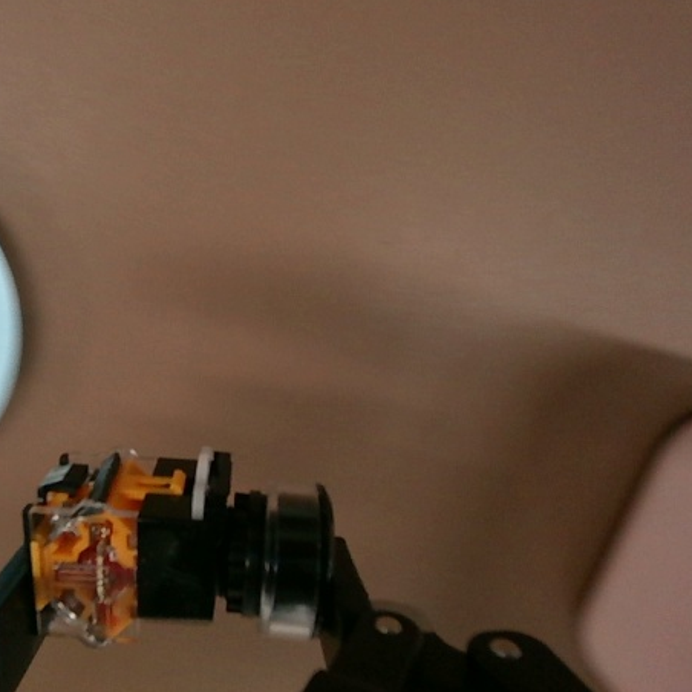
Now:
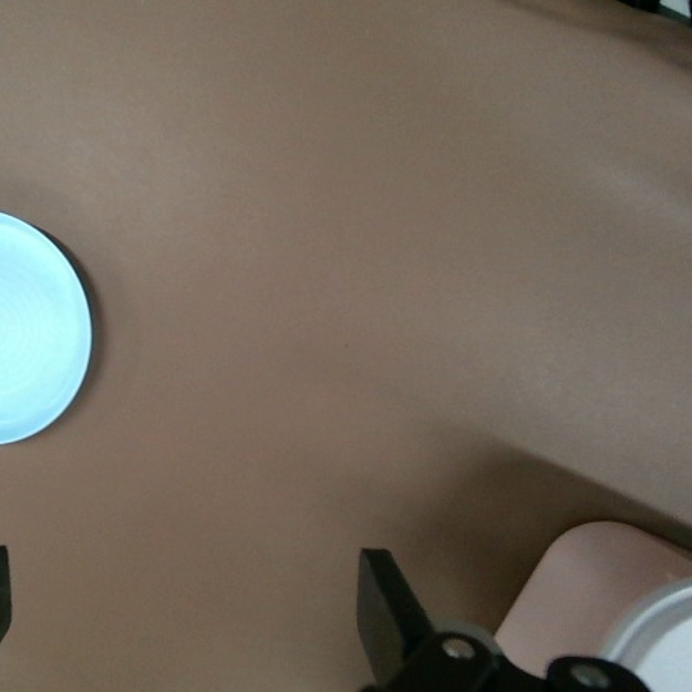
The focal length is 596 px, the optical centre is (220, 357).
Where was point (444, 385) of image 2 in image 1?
[521, 273]
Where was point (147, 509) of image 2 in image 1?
hidden
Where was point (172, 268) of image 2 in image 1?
[118, 168]
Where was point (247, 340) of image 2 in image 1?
[249, 259]
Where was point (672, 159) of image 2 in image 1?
out of view
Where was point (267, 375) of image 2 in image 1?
[284, 305]
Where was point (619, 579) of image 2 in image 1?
out of view
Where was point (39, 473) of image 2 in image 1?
out of view
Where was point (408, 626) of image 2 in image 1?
on the gripper
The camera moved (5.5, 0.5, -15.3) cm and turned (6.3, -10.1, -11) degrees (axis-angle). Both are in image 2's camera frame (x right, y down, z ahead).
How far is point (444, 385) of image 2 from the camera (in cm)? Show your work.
Same point in image 1: (521, 273)
Lens distortion: small
Corrected for the turn = (521, 273) rotated by (-6.3, 10.1, 11) degrees = (671, 409)
Disparity in x = 671 − 444 = 227 px
Pixels from centre = 671 − 220 = 451 px
Depth = (focal length × move right − pixels from centre × move ahead) / disparity = (596 × 5.5 − 451 × (-15.3)) / 227 = (3278 − (-6900.3)) / 227 = 10178.3 / 227 = 44.8 cm
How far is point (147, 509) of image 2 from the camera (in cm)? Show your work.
Same point in image 1: hidden, so can't triangulate
Depth ≈ 48.8 cm
